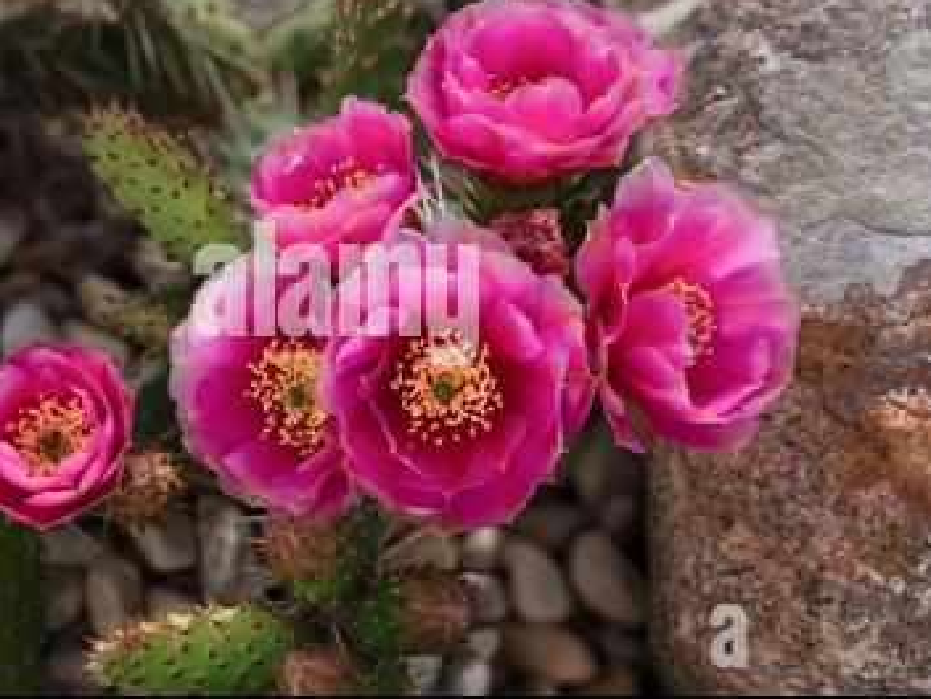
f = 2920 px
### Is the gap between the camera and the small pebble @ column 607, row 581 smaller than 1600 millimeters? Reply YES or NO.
YES

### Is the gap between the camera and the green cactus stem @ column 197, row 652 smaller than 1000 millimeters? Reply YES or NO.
YES

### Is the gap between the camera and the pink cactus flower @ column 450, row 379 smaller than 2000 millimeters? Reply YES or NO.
YES

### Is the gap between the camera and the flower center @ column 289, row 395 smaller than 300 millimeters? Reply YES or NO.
NO

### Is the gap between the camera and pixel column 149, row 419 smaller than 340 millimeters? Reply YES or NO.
NO

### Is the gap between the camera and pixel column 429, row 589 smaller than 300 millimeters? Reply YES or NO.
NO

